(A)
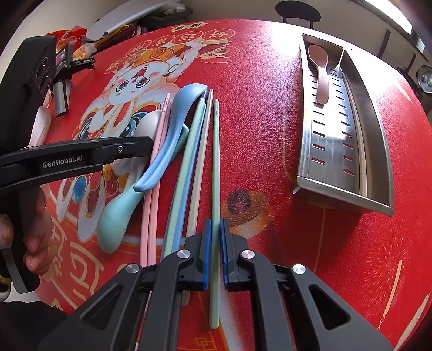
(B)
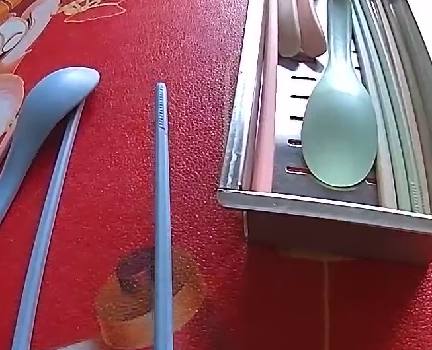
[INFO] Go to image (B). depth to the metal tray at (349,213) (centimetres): 12.8
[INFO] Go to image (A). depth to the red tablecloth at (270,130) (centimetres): 15.5
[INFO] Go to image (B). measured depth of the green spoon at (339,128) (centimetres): 18.4
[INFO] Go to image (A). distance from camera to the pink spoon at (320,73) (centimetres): 15.3
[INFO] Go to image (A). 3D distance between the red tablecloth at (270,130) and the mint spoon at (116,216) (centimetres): 16.7
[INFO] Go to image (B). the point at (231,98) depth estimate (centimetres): 22.2
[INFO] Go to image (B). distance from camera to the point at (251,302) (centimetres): 15.5
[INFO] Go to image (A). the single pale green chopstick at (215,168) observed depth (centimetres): 14.7
